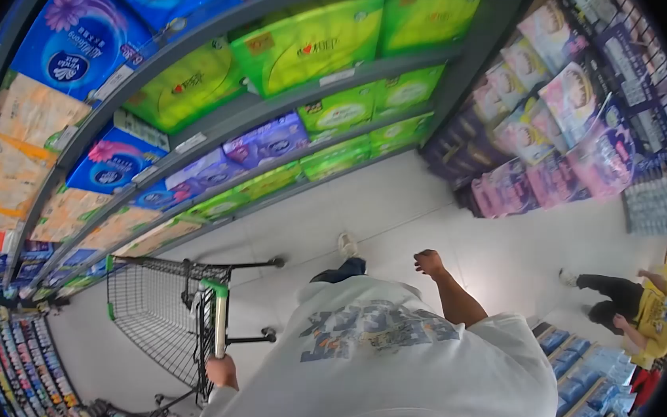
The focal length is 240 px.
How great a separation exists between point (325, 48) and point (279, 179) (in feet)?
2.62

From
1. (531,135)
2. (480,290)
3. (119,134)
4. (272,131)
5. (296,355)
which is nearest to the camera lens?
(296,355)

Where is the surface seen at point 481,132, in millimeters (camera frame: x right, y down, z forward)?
(549, -284, 750)

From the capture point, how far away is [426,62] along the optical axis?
64.5 cm

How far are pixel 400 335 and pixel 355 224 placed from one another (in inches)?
46.50

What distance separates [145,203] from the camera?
0.81 metres

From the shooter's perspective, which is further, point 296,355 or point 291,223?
point 291,223

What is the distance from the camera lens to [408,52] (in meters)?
0.58

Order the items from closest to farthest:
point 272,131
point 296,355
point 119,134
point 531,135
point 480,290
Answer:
point 296,355, point 119,134, point 531,135, point 272,131, point 480,290

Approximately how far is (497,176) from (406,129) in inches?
19.83

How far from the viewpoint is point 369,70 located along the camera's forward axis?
2.012 feet

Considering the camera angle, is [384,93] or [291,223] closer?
[384,93]

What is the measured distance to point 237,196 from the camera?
116.9 centimetres

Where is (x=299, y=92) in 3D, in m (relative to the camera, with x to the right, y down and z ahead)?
(-0.090, -0.315, 0.607)

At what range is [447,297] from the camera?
498mm

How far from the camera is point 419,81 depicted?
0.75m

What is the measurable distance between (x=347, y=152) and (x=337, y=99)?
479 mm

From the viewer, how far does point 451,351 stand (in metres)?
0.21

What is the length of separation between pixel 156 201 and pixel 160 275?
48.0 centimetres

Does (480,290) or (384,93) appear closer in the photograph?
(384,93)

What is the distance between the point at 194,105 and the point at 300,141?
42.8 centimetres

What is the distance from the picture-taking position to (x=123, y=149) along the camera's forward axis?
0.46 meters

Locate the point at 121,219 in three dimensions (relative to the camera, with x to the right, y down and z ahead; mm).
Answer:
(-986, 46, 814)
